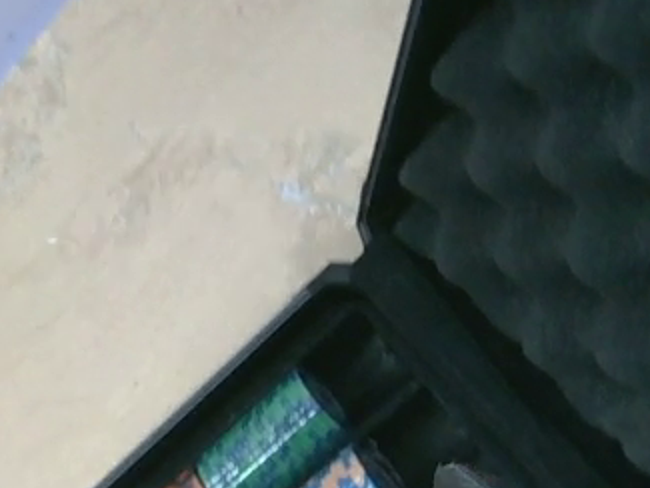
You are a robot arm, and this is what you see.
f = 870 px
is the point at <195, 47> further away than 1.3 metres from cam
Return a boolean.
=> False
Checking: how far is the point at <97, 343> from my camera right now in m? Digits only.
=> 0.510
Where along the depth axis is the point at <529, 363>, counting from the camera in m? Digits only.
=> 0.353
